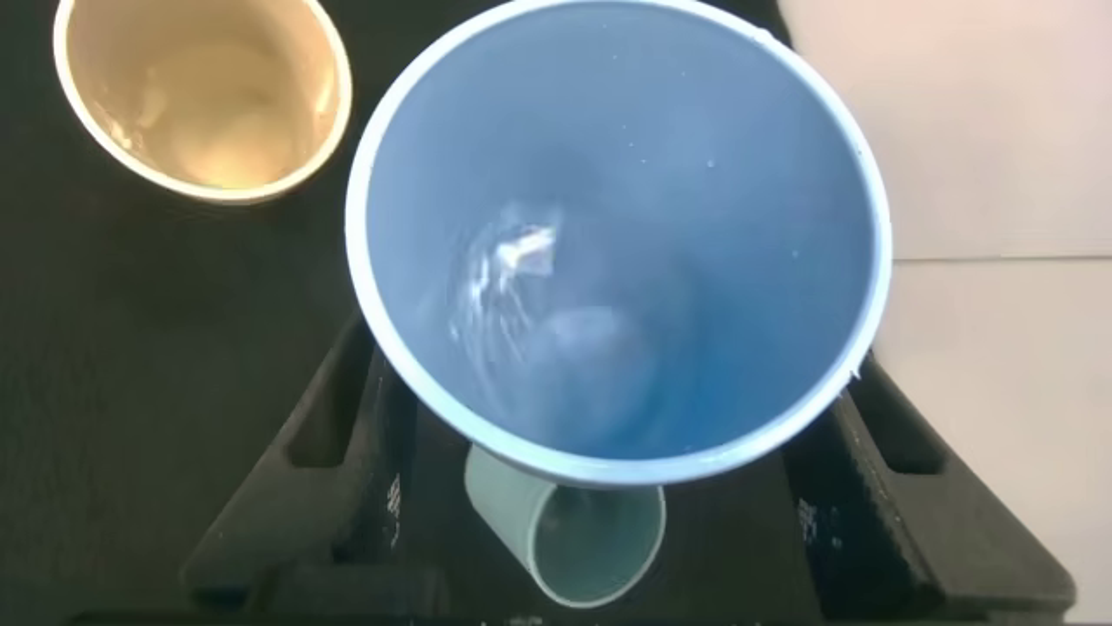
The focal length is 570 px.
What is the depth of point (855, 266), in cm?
8.4
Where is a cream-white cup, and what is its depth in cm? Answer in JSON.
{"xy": [205, 80], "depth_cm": 23.2}
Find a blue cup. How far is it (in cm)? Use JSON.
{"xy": [619, 228], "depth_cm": 13.2}
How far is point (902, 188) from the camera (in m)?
0.42
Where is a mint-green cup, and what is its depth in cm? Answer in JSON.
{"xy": [581, 536], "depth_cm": 29.8}
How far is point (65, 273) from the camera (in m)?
0.24
